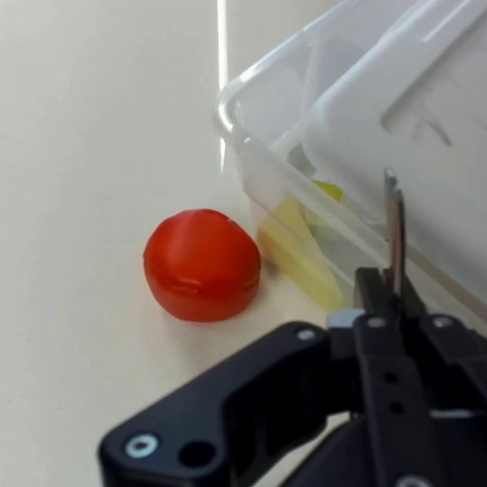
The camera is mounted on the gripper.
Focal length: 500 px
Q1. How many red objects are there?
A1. Just one

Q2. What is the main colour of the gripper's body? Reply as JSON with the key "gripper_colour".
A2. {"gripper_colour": "black"}

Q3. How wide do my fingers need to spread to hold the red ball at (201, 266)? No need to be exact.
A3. 6 cm

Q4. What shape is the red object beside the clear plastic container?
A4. It is roughly round, like a slightly flattened ball.

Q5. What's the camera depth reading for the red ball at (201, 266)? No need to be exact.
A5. 23 cm

